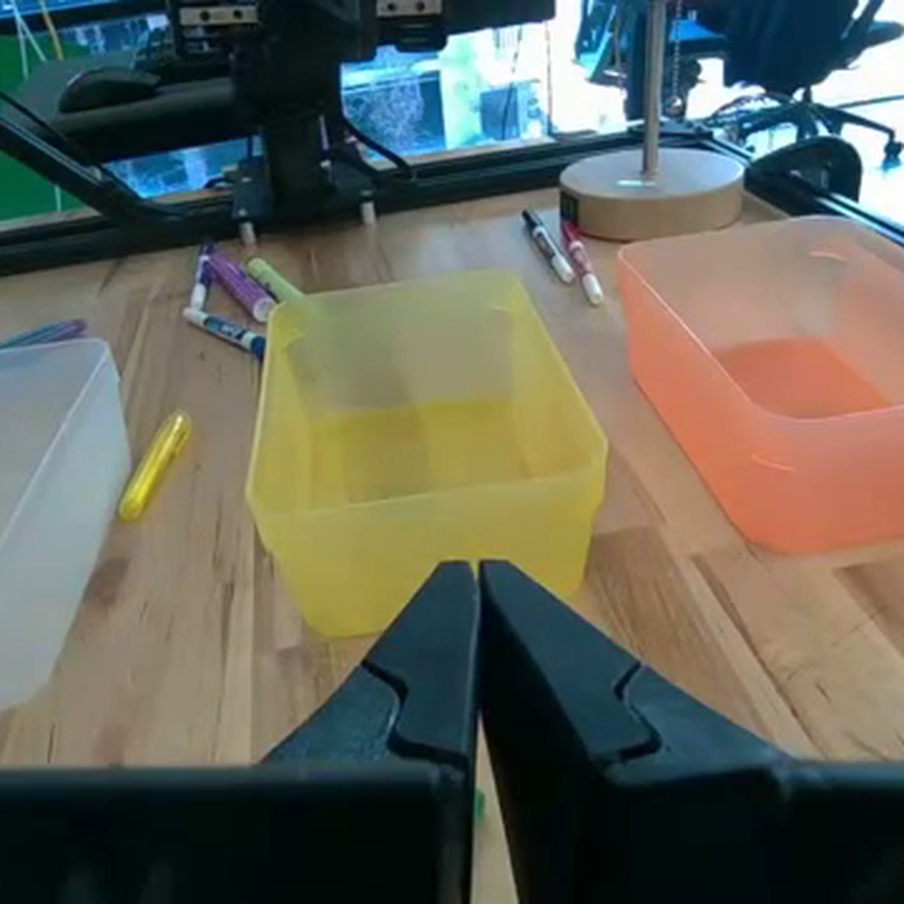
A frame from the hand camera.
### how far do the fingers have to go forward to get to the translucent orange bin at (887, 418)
The approach-axis offset between the TCP and the translucent orange bin at (887, 418) is 16.6cm.

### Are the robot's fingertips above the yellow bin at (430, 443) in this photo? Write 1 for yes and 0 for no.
0.

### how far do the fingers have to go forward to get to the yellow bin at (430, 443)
The approach-axis offset between the TCP and the yellow bin at (430, 443) is 29.4cm.

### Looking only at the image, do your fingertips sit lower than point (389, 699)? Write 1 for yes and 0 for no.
0.

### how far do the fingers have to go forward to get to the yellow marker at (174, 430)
The approach-axis offset between the TCP and the yellow marker at (174, 430) is 32.0cm.

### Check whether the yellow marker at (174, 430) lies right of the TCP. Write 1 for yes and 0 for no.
0

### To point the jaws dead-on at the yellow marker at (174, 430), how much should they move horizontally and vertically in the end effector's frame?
The in-plane displacement from the gripper axis to the yellow marker at (174, 430) amounts to 13.3cm left and 8.6cm down.

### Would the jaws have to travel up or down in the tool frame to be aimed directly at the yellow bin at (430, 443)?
In the gripper's own frame, pointing straight at the yellow bin at (430, 443) requires the gripper to move down.

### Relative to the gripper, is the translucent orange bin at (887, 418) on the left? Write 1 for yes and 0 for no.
0

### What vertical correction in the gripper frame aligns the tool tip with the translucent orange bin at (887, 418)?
The up/down offset of the translucent orange bin at (887, 418) from the tool axis, in gripper coordinates, is 2.9cm down.

